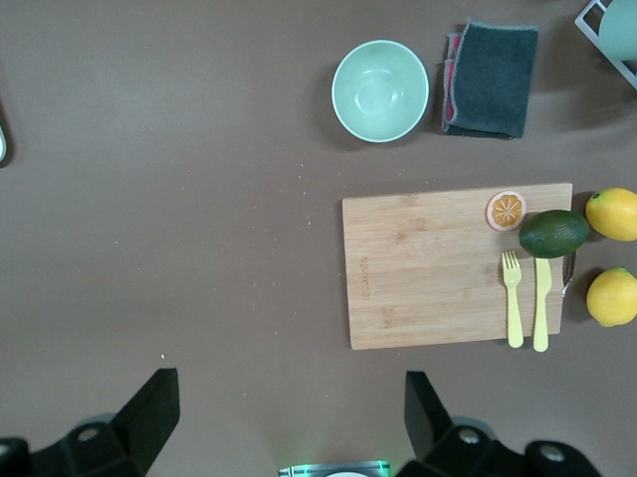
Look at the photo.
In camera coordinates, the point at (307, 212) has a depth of 561 millimetres.
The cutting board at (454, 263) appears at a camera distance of 567 millimetres.
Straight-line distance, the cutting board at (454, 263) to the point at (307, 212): 230 millimetres.
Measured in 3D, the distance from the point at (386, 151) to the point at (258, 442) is 525 millimetres.
